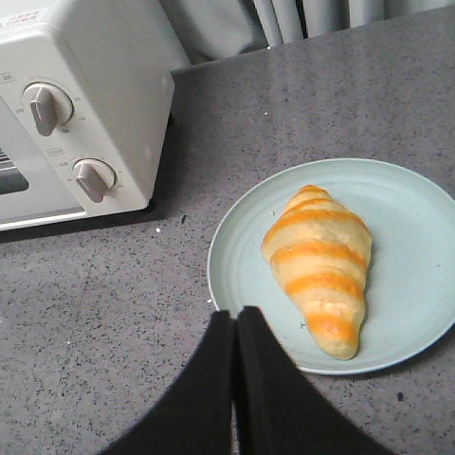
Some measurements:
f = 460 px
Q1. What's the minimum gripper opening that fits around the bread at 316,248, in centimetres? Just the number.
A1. 7.4

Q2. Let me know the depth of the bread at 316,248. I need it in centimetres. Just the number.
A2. 33.4

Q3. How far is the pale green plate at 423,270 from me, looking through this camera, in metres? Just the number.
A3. 0.350

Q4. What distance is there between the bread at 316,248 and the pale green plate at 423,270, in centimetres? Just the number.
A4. 8.6

